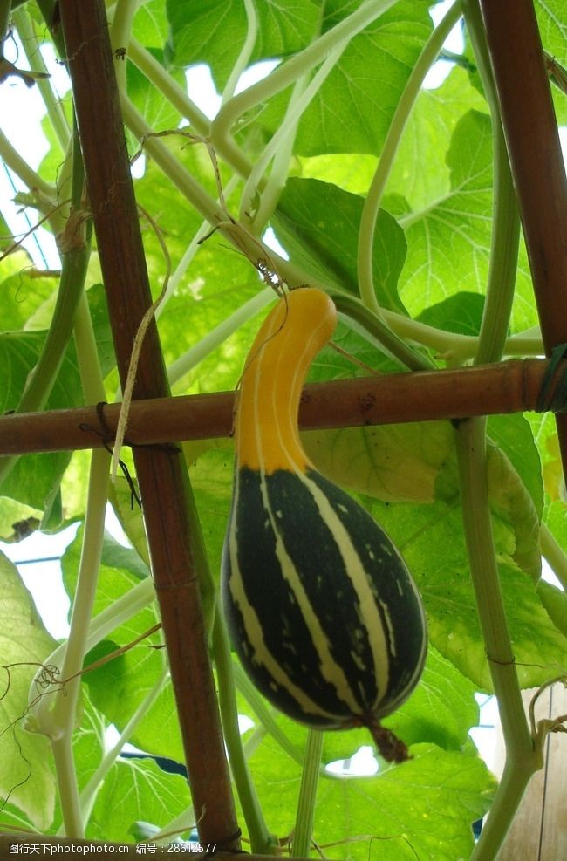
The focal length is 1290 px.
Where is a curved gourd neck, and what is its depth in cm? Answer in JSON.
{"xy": [280, 381], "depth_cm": 46.5}
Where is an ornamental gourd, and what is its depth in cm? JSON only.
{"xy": [310, 556], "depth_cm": 41.9}
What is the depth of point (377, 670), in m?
0.413
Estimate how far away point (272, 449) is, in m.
0.447
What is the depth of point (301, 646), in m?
0.410
